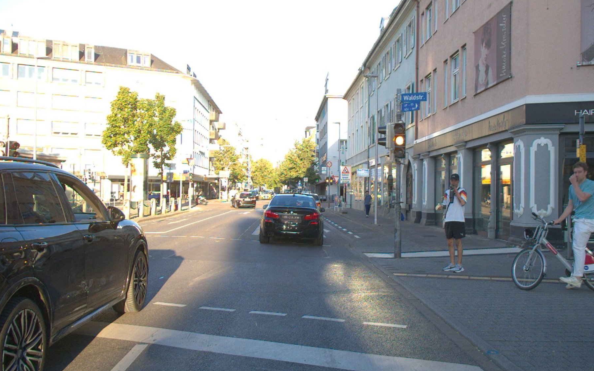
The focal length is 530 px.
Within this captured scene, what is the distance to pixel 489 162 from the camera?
59.1ft

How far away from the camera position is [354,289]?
321 inches

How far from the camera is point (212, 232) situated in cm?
1897

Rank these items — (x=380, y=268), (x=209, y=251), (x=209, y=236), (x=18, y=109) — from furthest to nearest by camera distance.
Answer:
(x=18, y=109), (x=209, y=236), (x=209, y=251), (x=380, y=268)

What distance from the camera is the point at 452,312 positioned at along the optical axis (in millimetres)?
6644

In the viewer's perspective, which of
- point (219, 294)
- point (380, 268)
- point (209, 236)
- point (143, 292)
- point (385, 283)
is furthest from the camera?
point (209, 236)

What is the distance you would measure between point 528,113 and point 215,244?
923cm

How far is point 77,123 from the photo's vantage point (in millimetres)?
67231

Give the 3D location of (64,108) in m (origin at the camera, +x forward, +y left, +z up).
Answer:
(66.58, 28.84, 9.08)

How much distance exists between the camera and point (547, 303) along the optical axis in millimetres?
7170

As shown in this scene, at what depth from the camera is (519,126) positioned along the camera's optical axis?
14708 millimetres

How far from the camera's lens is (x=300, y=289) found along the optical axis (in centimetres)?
811

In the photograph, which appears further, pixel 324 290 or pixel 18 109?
pixel 18 109

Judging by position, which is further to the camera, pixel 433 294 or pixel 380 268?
pixel 380 268

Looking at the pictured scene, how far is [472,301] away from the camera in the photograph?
289 inches

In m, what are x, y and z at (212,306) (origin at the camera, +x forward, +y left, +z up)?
(6.94, 1.10, -1.50)

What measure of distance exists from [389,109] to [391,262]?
23.3 m

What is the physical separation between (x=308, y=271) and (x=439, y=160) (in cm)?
1588

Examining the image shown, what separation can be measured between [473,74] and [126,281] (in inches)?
622

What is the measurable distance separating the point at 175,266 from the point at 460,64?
14299mm

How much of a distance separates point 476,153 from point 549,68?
5.37 metres

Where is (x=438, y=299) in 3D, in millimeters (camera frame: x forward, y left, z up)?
(7561, -2016, -1543)

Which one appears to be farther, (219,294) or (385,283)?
(385,283)
